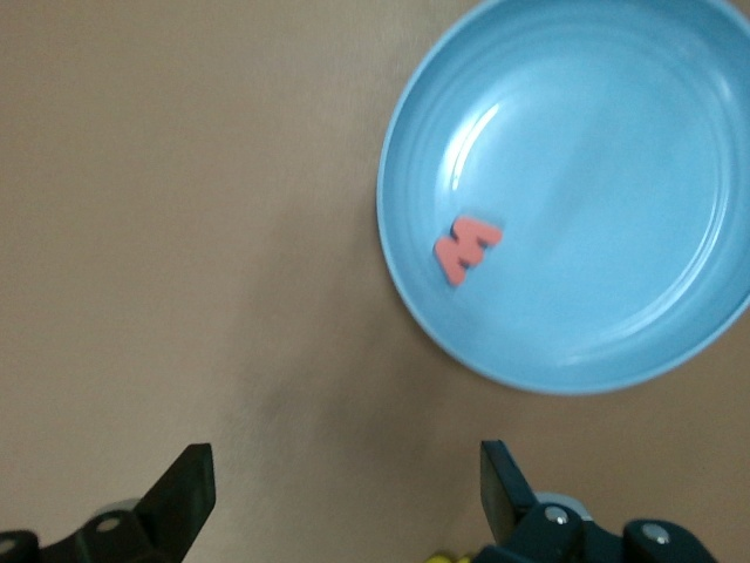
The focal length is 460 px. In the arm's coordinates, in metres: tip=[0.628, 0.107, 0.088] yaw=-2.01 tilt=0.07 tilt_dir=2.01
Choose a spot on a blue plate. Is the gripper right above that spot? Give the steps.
Blue plate: pixel (581, 126)
Spot straight below the gripper: (363, 361)
Gap right in the image: about 0.113 m
Gap up in the image: about 0.125 m
Image right, in the arm's axes = (cos(yaw), sin(yaw)) = (cos(-2.01), sin(-2.01)) = (-0.425, -0.905)
Image up, in the arm's axes = (-sin(yaw), cos(yaw)) = (0.905, -0.425)
Move = gap right * image right + gap up * image up = 0.113 * (-0.425, -0.905) + 0.125 * (0.905, -0.425) = (0.065, -0.155) m
Target = tip + move = (0.628, 0.107) + (0.065, -0.155) = (0.693, -0.048) m
Distance to move = sqrt(0.065^2 + (-0.155)^2) = 0.168 m
Lined up (within 0.02 m)? 0.168 >= 0.02, so no
